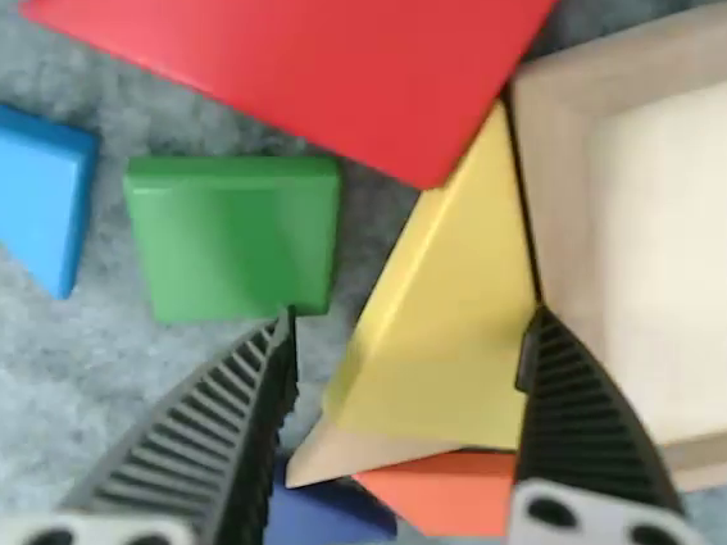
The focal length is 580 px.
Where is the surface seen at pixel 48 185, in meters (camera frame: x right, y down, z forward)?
(-0.052, -0.014, 0.094)

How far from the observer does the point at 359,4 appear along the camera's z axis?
7.6 centimetres

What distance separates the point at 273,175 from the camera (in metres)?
0.097

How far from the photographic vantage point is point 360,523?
0.165 meters

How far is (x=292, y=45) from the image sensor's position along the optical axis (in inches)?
3.07

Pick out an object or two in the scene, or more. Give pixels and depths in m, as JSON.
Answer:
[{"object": "green square", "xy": [231, 237], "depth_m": 0.104}, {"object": "yellow triangle", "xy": [446, 323], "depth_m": 0.118}, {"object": "tray", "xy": [560, 144], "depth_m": 0.096}, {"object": "red triangle", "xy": [319, 41], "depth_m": 0.078}]

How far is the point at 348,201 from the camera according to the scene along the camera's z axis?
0.109 m

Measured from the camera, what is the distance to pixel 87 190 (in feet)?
0.330

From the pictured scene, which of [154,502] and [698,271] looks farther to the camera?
[698,271]

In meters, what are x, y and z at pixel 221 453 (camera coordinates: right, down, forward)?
(-0.021, 0.027, 0.088)

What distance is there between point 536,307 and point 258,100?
70 millimetres

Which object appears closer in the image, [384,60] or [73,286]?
[384,60]

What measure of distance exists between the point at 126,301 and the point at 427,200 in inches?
2.54

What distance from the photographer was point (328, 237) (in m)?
0.106

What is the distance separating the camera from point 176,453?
8.8cm

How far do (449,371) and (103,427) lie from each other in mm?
87

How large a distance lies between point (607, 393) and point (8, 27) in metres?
0.109

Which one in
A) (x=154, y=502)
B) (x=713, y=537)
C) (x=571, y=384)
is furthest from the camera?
(x=713, y=537)
